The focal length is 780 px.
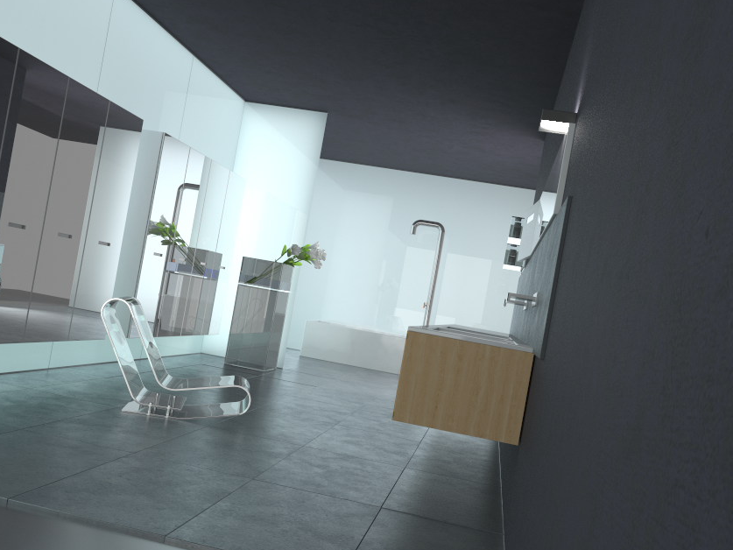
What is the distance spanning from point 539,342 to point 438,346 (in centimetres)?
72

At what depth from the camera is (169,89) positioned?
29.9 ft

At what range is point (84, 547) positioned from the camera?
3.18m

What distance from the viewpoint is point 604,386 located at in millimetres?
1742

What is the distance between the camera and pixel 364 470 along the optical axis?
545cm

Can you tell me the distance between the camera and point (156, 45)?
28.3ft

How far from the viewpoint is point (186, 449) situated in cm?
515

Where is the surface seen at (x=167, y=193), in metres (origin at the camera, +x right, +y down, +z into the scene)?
(-2.18, -0.89, 8.57)

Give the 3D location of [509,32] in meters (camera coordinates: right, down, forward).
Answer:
(1.29, -2.18, 7.06)

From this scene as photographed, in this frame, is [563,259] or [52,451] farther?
[52,451]

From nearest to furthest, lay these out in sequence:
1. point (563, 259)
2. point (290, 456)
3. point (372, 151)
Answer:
point (563, 259) < point (290, 456) < point (372, 151)

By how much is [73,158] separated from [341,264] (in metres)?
8.70

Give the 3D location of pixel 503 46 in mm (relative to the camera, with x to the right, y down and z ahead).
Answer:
(1306, -2164, 7442)

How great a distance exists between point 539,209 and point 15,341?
14.8 feet

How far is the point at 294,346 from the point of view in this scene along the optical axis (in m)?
15.1

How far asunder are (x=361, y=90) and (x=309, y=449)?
545cm

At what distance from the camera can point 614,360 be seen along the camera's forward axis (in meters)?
1.68

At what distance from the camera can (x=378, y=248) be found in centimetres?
1500

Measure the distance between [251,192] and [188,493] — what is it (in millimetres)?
7724

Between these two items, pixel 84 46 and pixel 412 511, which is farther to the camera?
pixel 84 46

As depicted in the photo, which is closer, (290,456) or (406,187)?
(290,456)

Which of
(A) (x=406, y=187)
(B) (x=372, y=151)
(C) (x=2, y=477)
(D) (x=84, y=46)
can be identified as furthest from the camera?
(A) (x=406, y=187)

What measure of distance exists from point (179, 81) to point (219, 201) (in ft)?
5.28
